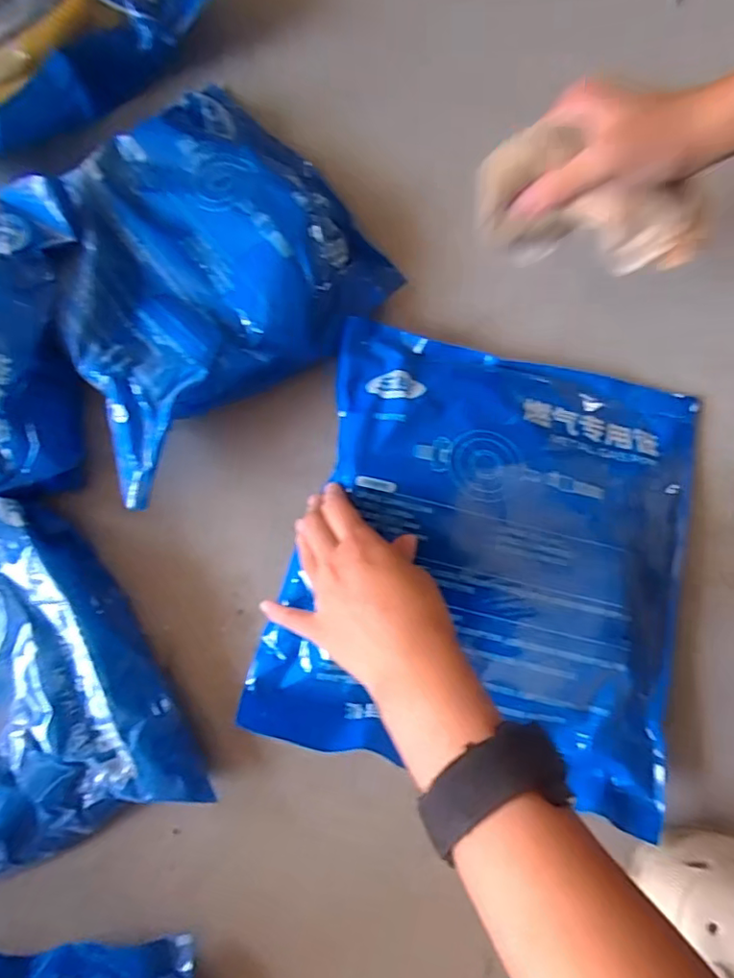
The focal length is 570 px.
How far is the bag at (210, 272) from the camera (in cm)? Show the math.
Endpoints: (123, 503), (403, 279)
Real span ≈ 27.1 cm
Span in the image = √((403 − 123)² + (503 − 279)²) = 359 px
Distance from the camera = focal length × real span ÷ span in the image = 570 × 27.1 ÷ 359 = 43.0 cm
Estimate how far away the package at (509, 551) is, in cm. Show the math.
Endpoints: (506, 359), (397, 763)
Real span ≈ 29.0 cm
Span in the image = √((506 − 397)² + (763 − 359)²) = 418 px
Distance from the camera = focal length × real span ÷ span in the image = 570 × 29.0 ÷ 418 = 39.5 cm
